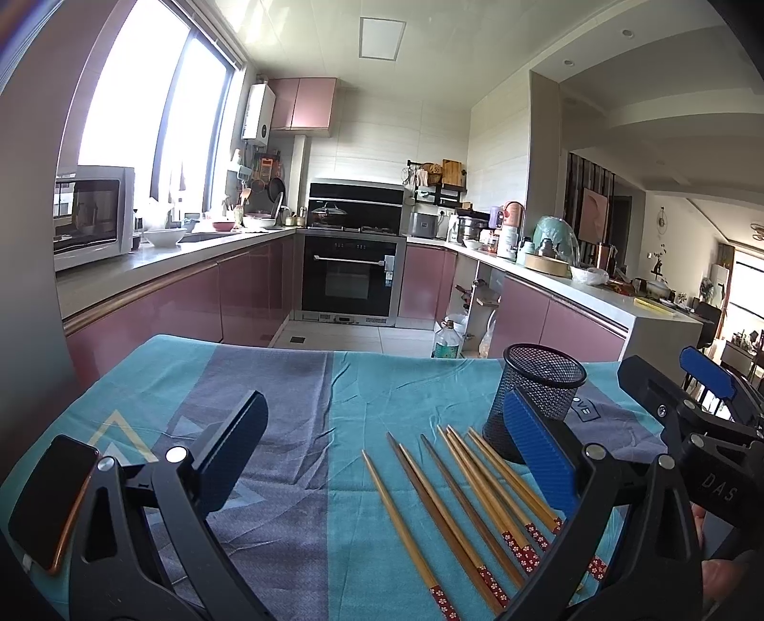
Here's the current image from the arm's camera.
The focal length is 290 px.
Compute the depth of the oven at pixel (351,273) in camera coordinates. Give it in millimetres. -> It's 2386 millimetres away.
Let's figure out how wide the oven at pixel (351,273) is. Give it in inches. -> 32.6 inches or so.
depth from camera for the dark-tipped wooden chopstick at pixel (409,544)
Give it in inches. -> It's about 6.0 inches away.
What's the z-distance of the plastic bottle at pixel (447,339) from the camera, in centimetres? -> Estimated at 184.2 centimetres.
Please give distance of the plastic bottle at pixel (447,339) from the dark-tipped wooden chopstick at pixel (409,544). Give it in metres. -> roughly 1.732 metres
